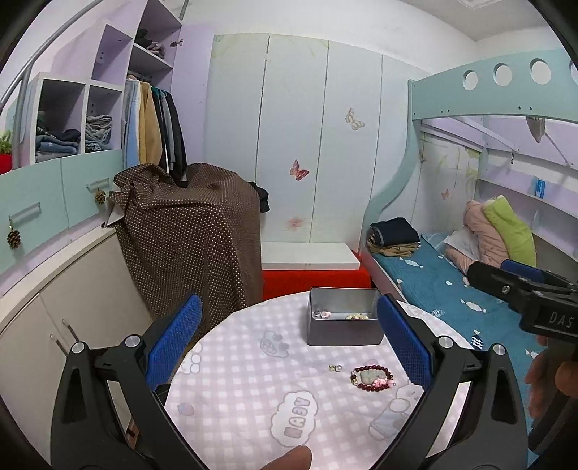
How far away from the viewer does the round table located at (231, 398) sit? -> Approx. 9.7 inches
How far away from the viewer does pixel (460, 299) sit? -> Approx. 34.2 inches
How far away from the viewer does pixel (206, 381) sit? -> Approx. 10.6 inches
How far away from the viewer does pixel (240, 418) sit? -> Approx. 8.6 inches
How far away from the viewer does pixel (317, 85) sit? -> Approx. 47.0 inches
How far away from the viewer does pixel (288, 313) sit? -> Approx. 17.4 inches
